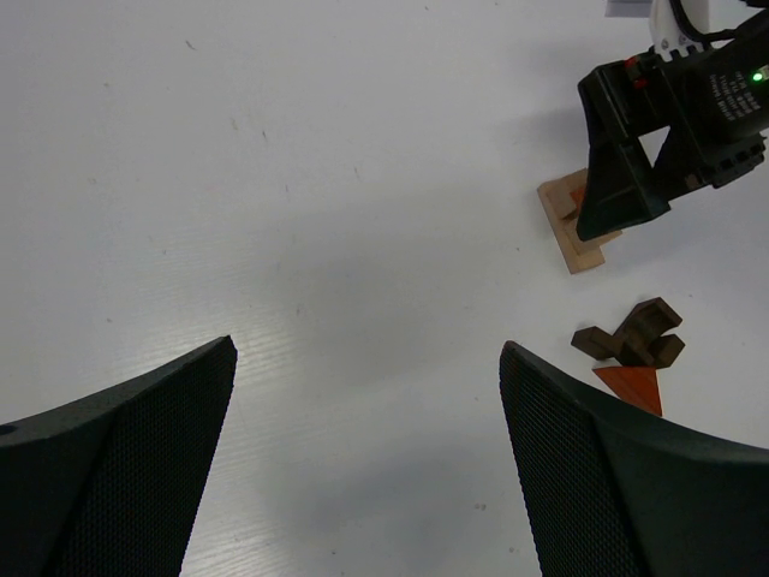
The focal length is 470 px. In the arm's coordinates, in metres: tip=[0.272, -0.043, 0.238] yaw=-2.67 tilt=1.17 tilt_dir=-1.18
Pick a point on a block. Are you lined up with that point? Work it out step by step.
Block: pixel (594, 341)
Spot straight below the gripper: (324, 394)
Error right in the picture ≈ 0.222 m
Error up in the picture ≈ 0.046 m
Picture right, in the arm's axes = (cos(yaw), sin(yaw)) = (cos(-2.67), sin(-2.67)) = (-0.891, -0.454)
Picture up, in the arm's axes = (-sin(yaw), cos(yaw)) = (0.454, -0.891)
Move = error right * picture right + error up * picture up = 0.222 * (-0.891, -0.454) + 0.046 * (0.454, -0.891) = (-0.177, -0.142) m
Target = tip + move = (0.272, -0.043) + (-0.177, -0.142) = (0.095, -0.185) m
Length of the move = sqrt((-0.177)^2 + (-0.142)^2) = 0.227 m
Lined up (within 0.02 m)? 0.227 >= 0.02, so no
